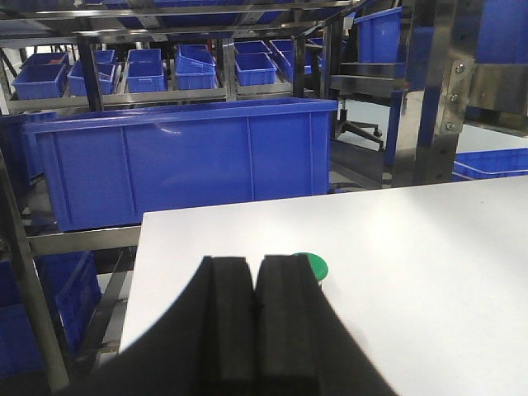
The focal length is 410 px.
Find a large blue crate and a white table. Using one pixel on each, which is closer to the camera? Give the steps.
Large blue crate: pixel (181, 161), depth ≈ 63.1 cm
White table: pixel (412, 264), depth ≈ 44.7 cm
Compare the depths: 44.7 < 63.1
Closer to the camera: white table
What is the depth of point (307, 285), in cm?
9.7
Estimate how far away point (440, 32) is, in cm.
62.5
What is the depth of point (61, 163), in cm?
60.6
